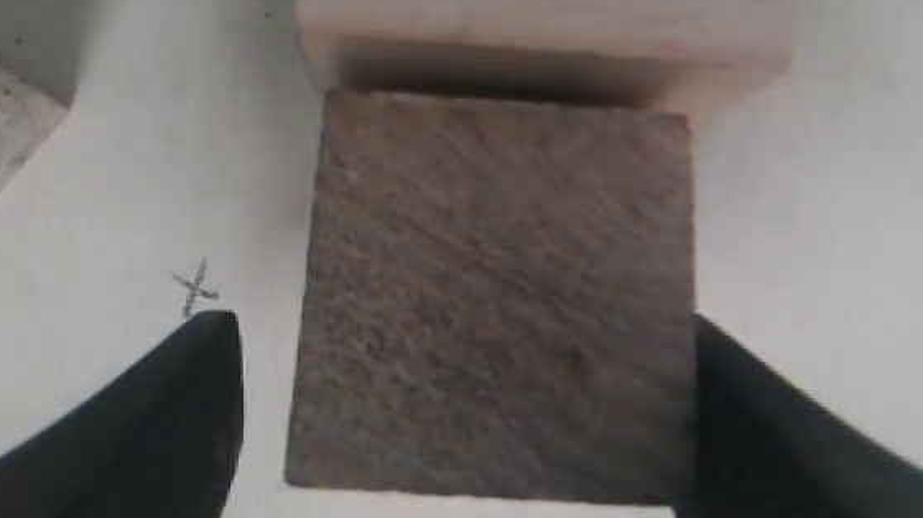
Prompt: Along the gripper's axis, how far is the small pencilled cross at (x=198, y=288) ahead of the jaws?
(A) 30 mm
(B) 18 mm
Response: (A) 30 mm

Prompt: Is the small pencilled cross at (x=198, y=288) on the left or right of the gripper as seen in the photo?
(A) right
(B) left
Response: (B) left

